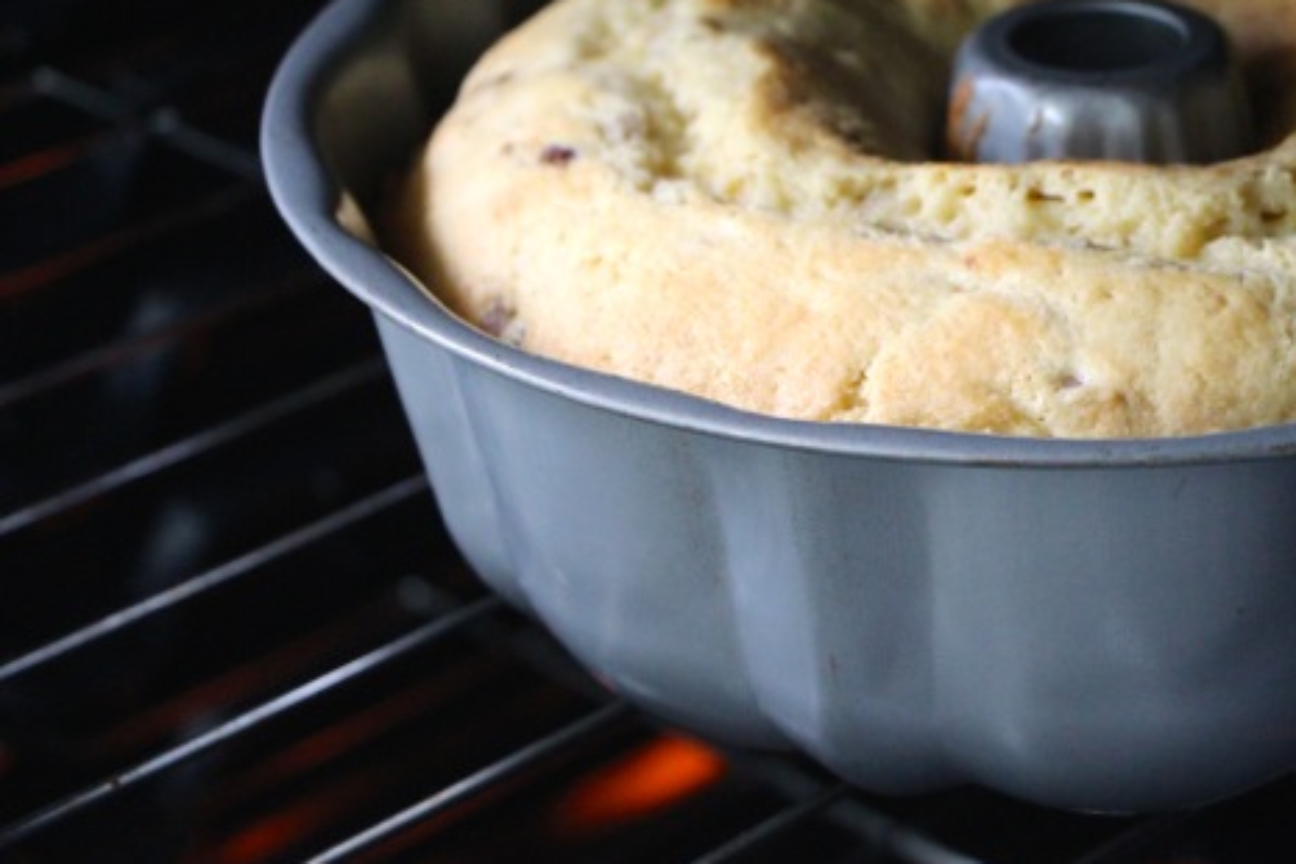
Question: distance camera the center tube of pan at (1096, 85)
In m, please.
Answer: 0.551 meters.

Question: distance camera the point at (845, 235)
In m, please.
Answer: 0.532 meters.

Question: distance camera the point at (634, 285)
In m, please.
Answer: 0.539 meters.

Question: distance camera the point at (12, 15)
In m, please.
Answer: 0.671 meters.

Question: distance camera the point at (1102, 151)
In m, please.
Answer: 0.552 meters.

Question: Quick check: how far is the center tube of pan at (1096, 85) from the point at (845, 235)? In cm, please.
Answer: 5.2 centimeters.

